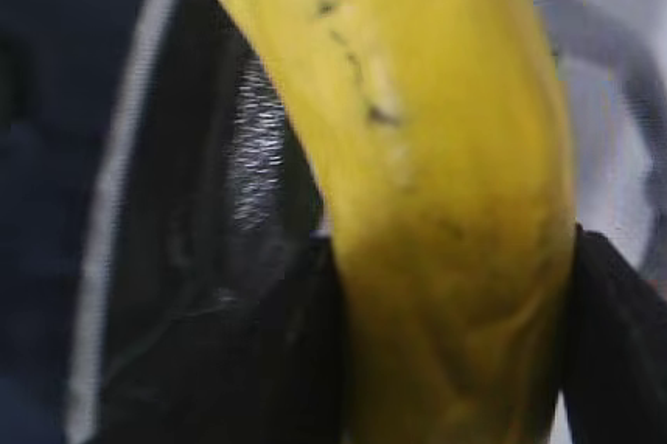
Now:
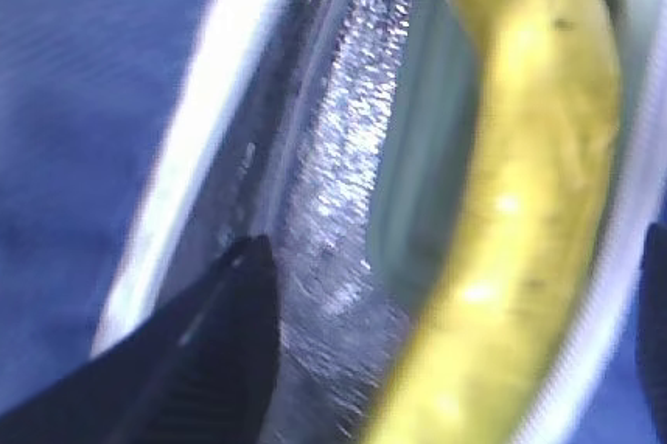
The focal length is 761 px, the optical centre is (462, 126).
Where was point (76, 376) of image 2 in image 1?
on the gripper
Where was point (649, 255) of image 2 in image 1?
on the gripper
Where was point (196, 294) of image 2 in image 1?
on the gripper
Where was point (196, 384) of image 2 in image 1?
on the gripper
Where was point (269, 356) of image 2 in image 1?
on the gripper
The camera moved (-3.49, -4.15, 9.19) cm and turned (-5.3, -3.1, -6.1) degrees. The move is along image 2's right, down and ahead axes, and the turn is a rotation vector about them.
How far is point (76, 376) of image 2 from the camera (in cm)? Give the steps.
In image 1: it moves with the camera, so can't triangulate
Depth: about 8.0 cm
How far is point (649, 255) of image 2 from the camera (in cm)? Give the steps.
In image 1: it moves with the camera, so can't triangulate
Depth: about 11.2 cm
